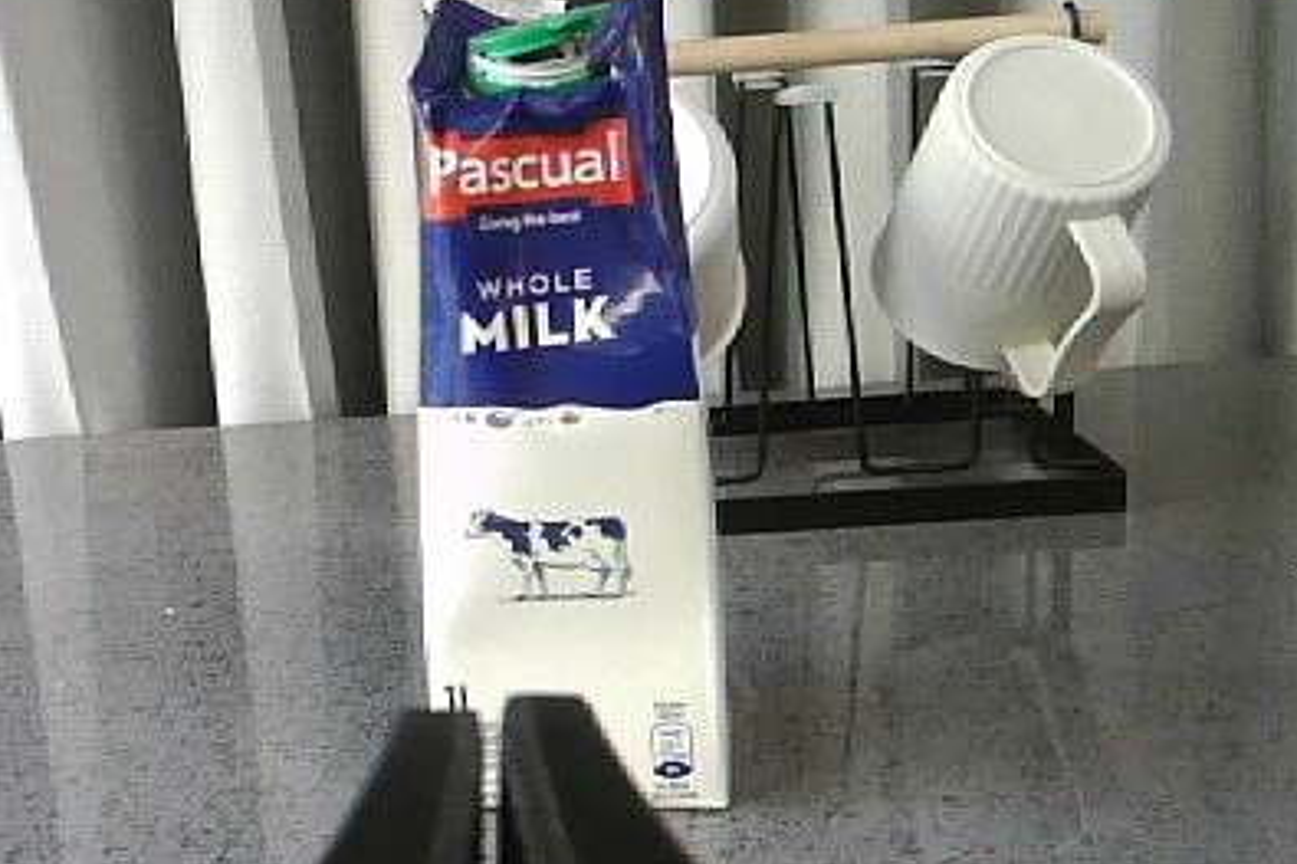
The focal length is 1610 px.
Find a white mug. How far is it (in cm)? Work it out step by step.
Pixel: (1006, 264)
Endpoints: (970, 366), (1100, 50)
Size in the image = √((1100 − 970)² + (366 − 50)²) = 342 px
Actual size ≈ 12.0 cm
Depth = focal length × actual size / size in the image = 1610 × 12.0 / 342 = 56.5 cm
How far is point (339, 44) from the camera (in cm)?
78.1
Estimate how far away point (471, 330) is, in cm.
36.8
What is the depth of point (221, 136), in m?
0.756
